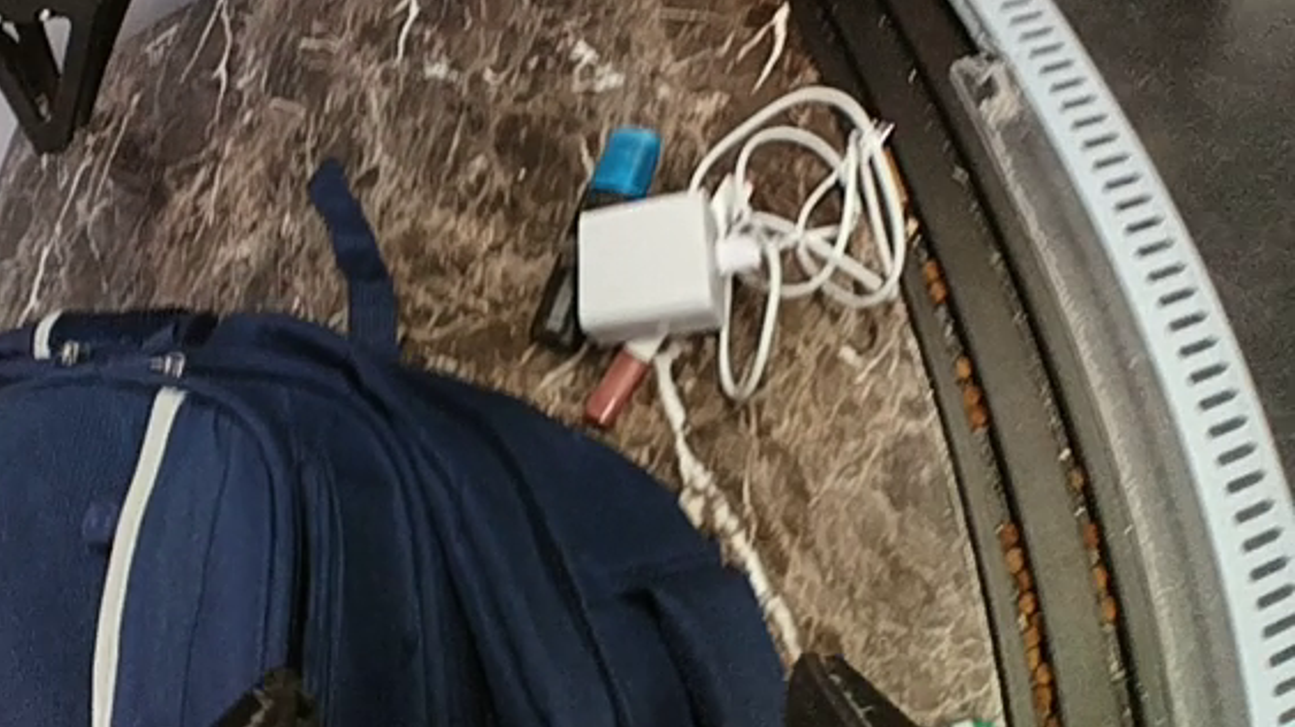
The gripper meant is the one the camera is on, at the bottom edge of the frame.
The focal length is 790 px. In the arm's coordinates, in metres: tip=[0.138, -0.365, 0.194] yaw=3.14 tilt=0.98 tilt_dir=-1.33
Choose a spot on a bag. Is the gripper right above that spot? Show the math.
Bag: at (123, 516)
Spot straight below the gripper: (703, 696)
Error right in the picture ≈ -0.131 m
Error up in the picture ≈ 0.041 m
Picture right, in the arm's axes = (cos(yaw), sin(yaw)) = (cos(3.14), sin(3.14)) = (-1.000, 0.002)
Picture up, in the arm's axes = (-sin(yaw), cos(yaw)) = (-0.002, -1.000)
Move = error right × picture right + error up × picture up = -0.131 × (-1.000, 0.002) + 0.041 × (-0.002, -1.000) = (0.131, -0.041) m
Target = tip + move = (0.138, -0.365) + (0.131, -0.041) = (0.269, -0.406) m
Length of the move = √(0.131² + (-0.041)²) = 0.137 m
Lined up (within 0.02 m)? 0.137 ≥ 0.02, so no
